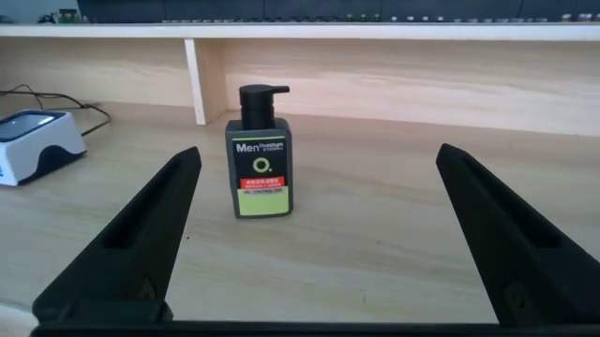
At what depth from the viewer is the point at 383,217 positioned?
0.287 metres

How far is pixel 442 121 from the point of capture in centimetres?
50.5

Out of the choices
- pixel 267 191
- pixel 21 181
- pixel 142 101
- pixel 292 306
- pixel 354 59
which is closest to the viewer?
pixel 292 306

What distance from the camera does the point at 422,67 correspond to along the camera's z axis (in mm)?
469

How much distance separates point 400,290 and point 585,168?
0.327 meters

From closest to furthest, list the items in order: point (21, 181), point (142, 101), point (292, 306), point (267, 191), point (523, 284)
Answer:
1. point (523, 284)
2. point (292, 306)
3. point (267, 191)
4. point (21, 181)
5. point (142, 101)

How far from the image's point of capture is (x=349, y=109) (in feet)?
1.762

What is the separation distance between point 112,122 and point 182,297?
18.39 inches

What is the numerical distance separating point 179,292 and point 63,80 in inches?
29.33

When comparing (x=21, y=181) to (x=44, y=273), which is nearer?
(x=44, y=273)

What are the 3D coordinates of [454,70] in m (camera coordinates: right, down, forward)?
(0.239, -0.149, 0.457)

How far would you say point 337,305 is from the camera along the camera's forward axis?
0.676ft

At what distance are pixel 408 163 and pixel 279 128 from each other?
0.191 metres

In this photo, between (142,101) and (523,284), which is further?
(142,101)

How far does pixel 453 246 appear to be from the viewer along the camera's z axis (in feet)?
0.825

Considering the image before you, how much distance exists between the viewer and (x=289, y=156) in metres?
0.284

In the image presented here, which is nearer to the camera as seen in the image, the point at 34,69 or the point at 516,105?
the point at 516,105

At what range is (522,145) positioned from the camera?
423 mm

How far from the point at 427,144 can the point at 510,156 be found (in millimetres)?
102

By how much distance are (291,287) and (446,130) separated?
0.380 m

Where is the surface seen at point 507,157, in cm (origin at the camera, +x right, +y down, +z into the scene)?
(27.5, -1.5, 39.3)

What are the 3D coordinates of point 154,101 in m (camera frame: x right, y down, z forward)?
(-0.307, -0.146, 0.658)

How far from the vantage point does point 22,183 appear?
383mm
